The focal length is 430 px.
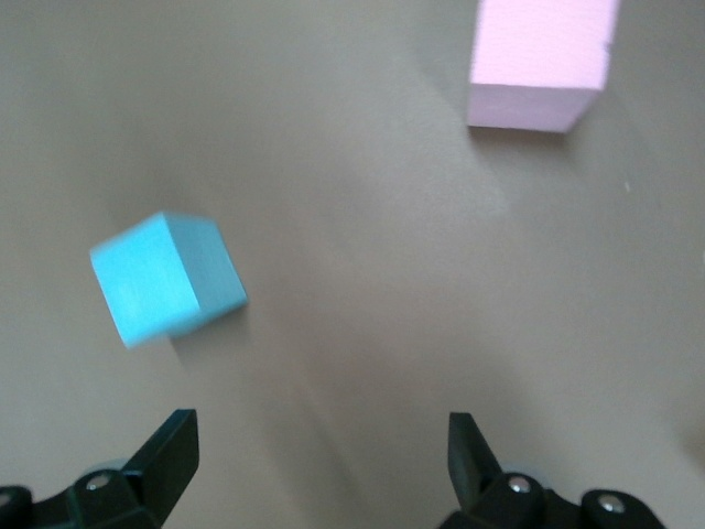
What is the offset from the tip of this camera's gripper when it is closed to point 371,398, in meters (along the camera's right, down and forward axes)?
(0.022, 0.028, 0.119)

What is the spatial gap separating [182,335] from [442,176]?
0.219m

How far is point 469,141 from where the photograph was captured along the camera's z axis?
269 mm

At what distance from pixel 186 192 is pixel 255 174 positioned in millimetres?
56

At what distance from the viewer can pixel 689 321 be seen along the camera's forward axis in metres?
0.241

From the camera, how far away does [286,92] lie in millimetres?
298

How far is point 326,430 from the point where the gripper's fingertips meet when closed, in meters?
0.137

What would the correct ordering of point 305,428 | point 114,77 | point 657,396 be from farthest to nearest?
point 114,77
point 305,428
point 657,396

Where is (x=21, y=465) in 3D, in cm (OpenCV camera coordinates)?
(-27.7, 16.5, 35.1)

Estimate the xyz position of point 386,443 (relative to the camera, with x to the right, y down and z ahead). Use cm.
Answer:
(2.0, 11.7, 28.1)

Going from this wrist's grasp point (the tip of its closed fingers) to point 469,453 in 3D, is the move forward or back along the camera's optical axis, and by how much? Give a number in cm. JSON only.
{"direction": "back", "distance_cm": 4.4}

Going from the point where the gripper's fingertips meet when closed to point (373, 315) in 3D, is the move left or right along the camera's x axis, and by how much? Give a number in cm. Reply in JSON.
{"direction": "right", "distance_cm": 2.3}

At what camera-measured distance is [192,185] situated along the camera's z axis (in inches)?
12.41

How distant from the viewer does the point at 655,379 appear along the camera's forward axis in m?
0.245

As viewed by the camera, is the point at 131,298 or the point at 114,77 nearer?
the point at 131,298

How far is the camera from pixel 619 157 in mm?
249

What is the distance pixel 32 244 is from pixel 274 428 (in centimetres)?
25.4

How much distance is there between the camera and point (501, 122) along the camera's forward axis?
257 millimetres

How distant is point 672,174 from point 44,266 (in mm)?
453

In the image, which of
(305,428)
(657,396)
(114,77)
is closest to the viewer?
(657,396)

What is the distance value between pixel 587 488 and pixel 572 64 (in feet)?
0.782

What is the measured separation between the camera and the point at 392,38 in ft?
0.922

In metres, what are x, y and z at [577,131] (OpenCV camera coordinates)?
(0.134, -0.081, 0.254)

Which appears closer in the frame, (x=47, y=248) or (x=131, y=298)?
(x=131, y=298)

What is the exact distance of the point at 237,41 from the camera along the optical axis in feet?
1.006

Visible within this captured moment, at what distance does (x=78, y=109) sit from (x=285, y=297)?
0.231 metres
